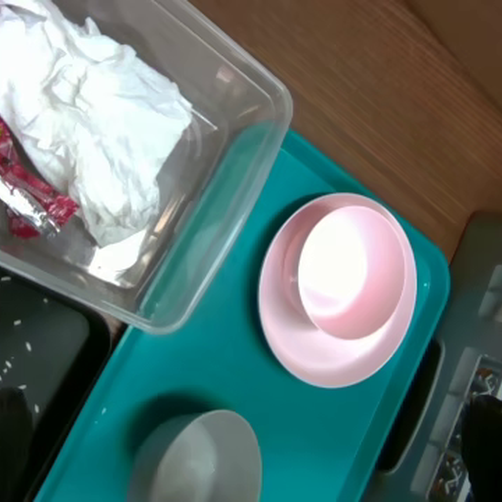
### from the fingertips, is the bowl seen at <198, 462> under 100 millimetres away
nope

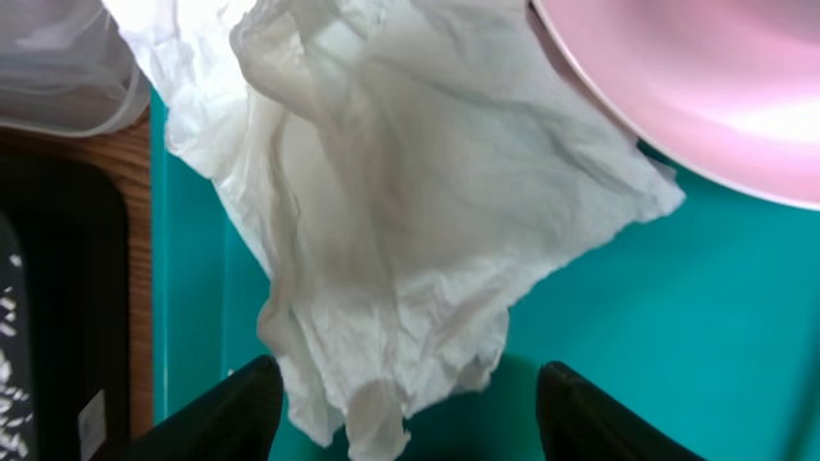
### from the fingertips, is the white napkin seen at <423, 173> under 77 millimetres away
yep

